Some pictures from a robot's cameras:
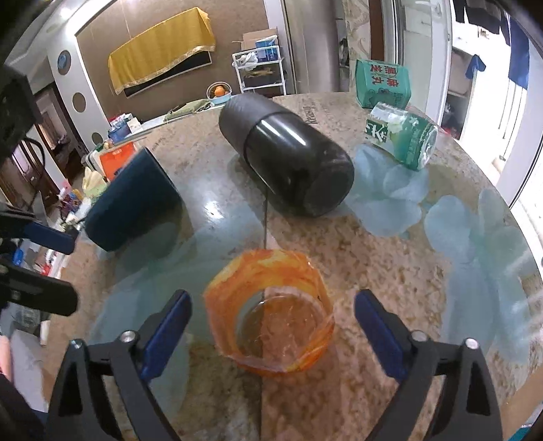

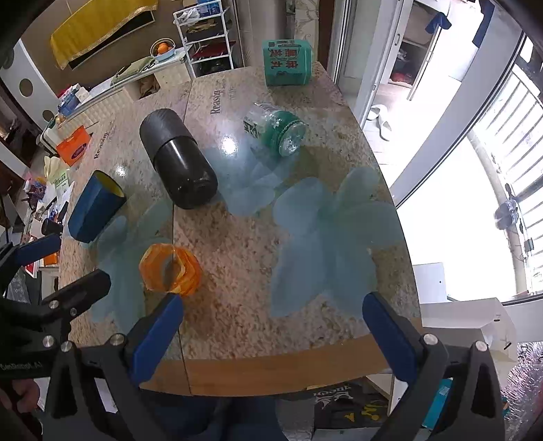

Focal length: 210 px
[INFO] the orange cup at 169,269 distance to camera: 26cm
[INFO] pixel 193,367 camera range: 21cm
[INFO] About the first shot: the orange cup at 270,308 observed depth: 14cm
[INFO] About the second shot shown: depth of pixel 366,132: 130cm
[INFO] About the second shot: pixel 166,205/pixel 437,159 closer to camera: pixel 166,205
